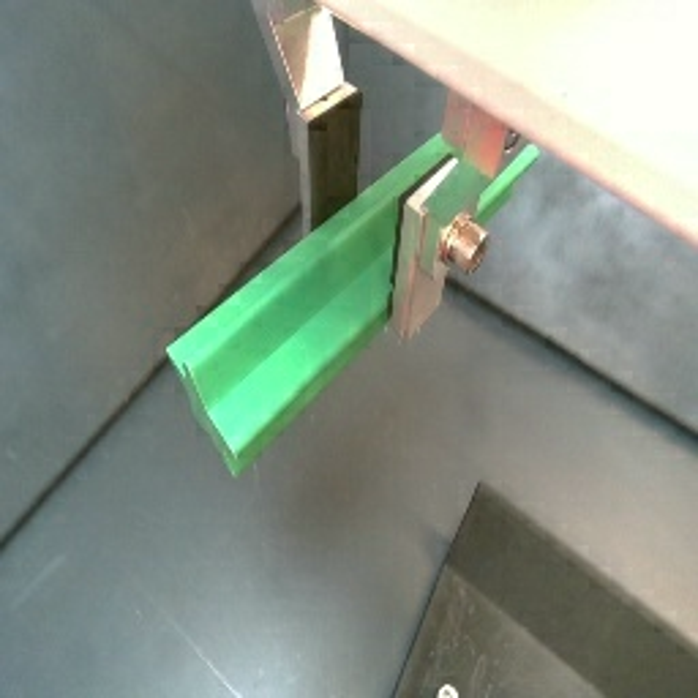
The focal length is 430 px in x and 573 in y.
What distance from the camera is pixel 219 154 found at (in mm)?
316

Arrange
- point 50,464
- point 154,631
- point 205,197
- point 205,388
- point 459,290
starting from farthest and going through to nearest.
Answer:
point 459,290 → point 205,197 → point 50,464 → point 154,631 → point 205,388

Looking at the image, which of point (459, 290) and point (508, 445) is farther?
point (459, 290)

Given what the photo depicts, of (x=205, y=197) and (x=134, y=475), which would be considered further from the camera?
(x=205, y=197)

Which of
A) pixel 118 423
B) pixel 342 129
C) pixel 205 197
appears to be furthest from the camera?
pixel 205 197

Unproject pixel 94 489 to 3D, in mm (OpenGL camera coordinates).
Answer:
(-149, -62, -256)

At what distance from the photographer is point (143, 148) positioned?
0.281 m

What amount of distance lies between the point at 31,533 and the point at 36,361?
0.244 feet

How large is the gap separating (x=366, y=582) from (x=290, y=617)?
44mm

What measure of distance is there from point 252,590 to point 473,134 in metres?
0.205

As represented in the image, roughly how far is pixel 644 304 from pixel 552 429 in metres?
0.088

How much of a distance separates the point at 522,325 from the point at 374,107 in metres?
0.174

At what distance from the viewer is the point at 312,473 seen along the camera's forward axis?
0.265 m

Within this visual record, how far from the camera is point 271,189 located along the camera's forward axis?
34.6cm

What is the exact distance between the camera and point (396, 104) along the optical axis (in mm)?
338

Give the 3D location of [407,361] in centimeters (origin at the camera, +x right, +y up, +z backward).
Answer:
(4.8, -0.5, -30.5)

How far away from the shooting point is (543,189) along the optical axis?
0.989 feet

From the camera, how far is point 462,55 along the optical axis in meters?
0.068

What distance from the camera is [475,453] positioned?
0.899 ft

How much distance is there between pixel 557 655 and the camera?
216mm

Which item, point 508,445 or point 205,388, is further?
point 508,445

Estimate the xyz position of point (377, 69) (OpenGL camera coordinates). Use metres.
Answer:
(0.030, 0.171, -0.342)

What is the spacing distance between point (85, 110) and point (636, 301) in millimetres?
367
